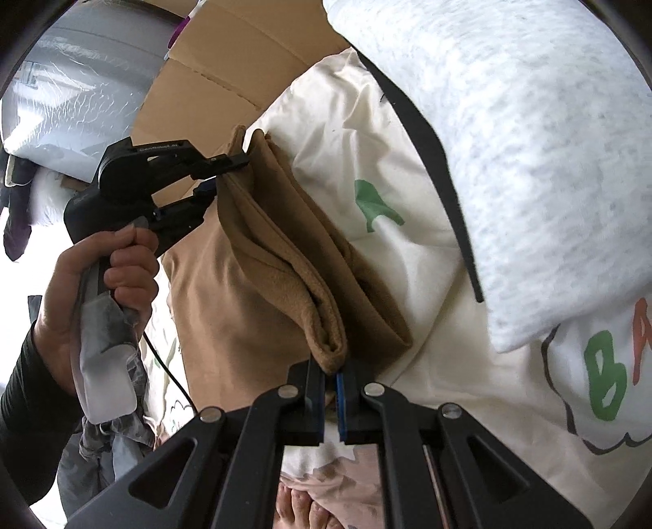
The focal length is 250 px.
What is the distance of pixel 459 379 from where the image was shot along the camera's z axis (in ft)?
0.346

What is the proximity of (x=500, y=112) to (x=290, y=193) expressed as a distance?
16.8 cm

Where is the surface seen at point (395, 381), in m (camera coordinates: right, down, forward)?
(0.038, 0.058, 0.129)

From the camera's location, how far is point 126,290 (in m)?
0.133

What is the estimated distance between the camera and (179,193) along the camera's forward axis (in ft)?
1.863

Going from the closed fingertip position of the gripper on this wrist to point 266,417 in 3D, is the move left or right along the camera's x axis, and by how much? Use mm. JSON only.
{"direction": "left", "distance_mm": 19}

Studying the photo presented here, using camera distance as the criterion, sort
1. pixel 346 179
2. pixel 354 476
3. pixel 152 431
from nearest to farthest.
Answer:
pixel 354 476, pixel 346 179, pixel 152 431

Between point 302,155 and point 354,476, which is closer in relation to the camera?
point 354,476

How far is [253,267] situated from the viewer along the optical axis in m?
0.148

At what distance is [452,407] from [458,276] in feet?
0.227

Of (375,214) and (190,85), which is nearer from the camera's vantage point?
(375,214)

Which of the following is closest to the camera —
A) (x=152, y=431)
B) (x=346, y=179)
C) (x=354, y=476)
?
(x=354, y=476)

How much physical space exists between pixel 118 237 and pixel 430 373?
9.01 inches

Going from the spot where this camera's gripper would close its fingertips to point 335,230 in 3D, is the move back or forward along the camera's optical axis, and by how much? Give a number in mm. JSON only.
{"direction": "forward", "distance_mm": 42}

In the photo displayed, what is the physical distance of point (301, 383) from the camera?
0.290 feet

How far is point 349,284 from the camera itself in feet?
0.450

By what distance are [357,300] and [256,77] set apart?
37.5cm

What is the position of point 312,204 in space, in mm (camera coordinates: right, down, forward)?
(-12, -56, 189)

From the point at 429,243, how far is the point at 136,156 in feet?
0.755

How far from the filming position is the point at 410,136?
4.93 inches

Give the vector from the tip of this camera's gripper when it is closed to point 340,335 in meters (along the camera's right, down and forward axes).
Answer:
(0.004, -0.011, -0.021)

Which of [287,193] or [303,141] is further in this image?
[303,141]

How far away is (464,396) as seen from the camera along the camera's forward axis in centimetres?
10.2

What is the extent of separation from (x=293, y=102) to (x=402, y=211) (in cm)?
24.2

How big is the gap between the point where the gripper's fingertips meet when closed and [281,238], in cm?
6.8

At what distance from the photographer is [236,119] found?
36.6cm

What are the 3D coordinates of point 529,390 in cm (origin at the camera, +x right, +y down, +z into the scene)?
(9.6, 5.4, 8.2)
